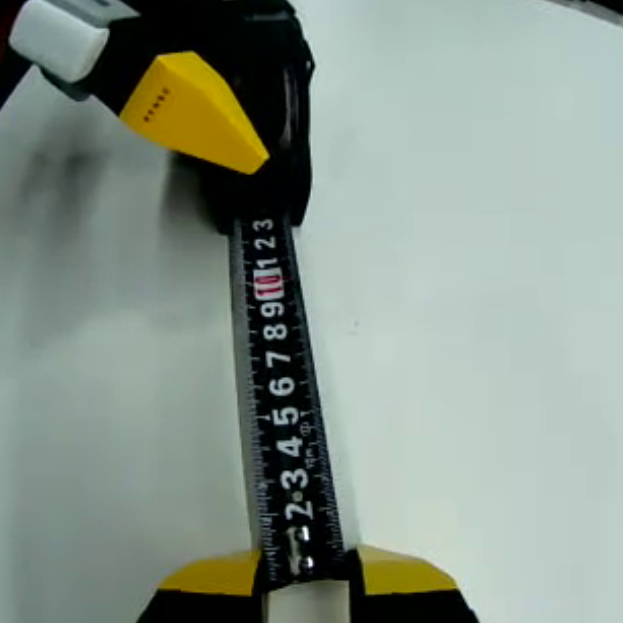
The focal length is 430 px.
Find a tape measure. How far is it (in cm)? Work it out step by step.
Pixel: (289, 463)
Opposite edges: (241, 407), (318, 395)
Size in pixels = sqrt((318 - 241)^2 + (407 - 395)^2) = 78 px
Physical size: about 2.4 cm
Depth = focal length * physical size / size in pixels = 430 * 2.4 / 78 = 13.2 cm
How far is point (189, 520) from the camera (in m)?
0.130
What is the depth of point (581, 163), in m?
0.206
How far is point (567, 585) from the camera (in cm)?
11.5
